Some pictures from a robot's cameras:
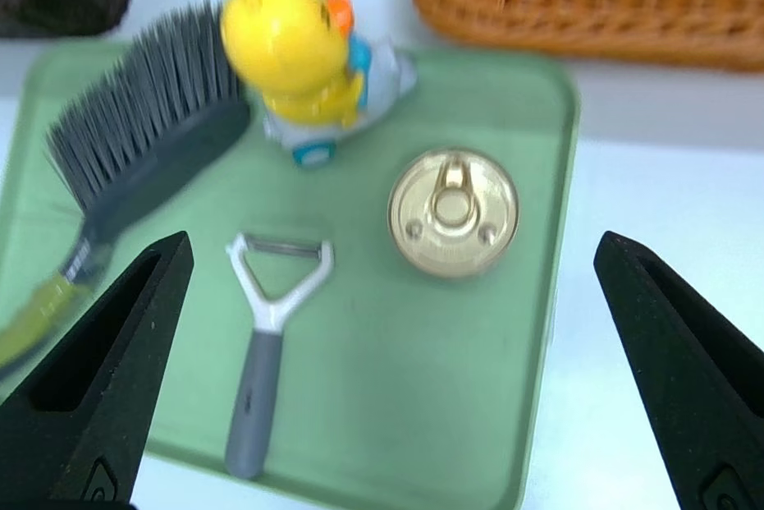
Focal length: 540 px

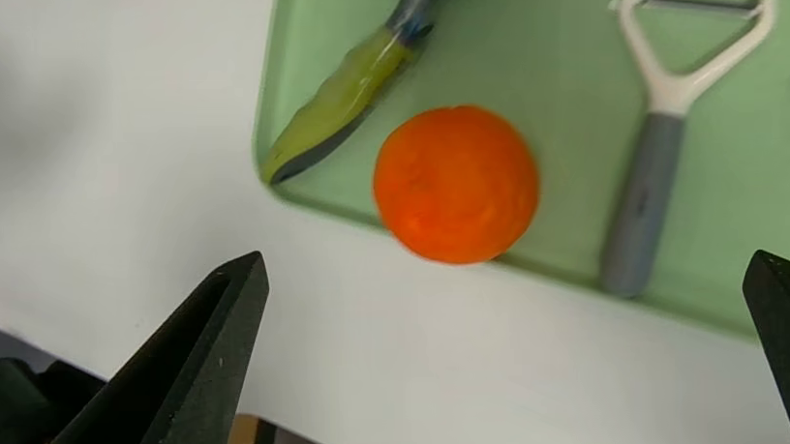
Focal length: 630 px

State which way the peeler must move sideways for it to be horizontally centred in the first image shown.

right

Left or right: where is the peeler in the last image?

right

